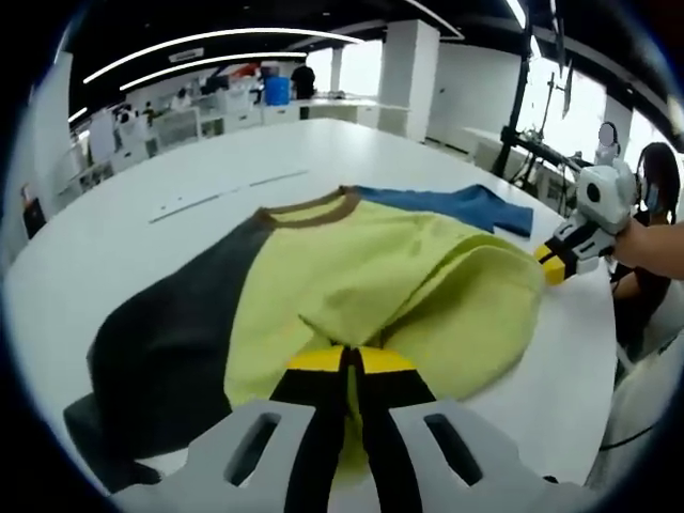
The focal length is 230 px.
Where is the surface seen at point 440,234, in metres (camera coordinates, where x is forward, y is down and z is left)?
(0.214, -0.017, -0.090)

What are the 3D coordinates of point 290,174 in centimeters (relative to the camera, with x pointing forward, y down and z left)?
(36.6, -13.2, 10.4)

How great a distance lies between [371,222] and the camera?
25.3 cm

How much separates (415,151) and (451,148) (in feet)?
14.502

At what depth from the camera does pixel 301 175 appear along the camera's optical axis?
364mm

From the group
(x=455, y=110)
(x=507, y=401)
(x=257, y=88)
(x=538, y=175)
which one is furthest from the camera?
(x=257, y=88)

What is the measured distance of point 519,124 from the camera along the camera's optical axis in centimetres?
276.5

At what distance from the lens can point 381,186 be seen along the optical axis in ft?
1.151

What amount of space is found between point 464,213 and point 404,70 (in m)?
4.147

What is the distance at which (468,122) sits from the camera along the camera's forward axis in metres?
3.517

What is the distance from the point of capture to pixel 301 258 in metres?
0.200

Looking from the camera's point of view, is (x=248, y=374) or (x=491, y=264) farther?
(x=491, y=264)

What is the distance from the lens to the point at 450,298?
14.1cm

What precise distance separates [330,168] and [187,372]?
15.08 inches

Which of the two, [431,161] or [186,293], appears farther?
[431,161]

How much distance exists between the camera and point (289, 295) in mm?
168

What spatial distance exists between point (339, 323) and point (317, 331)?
0.63 inches
